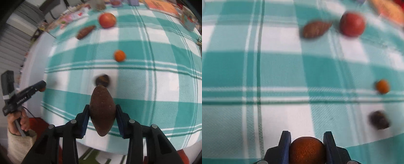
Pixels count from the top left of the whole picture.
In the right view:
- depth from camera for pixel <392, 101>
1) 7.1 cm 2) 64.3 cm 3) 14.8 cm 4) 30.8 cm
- 4)
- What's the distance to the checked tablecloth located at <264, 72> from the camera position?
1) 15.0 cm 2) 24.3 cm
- 2)
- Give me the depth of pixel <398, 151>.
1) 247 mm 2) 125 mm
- 1)
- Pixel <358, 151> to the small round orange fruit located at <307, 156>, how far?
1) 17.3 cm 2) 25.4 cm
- 1)
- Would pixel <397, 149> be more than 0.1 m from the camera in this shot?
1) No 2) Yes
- 2)
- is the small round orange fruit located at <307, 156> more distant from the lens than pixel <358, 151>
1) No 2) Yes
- 1)
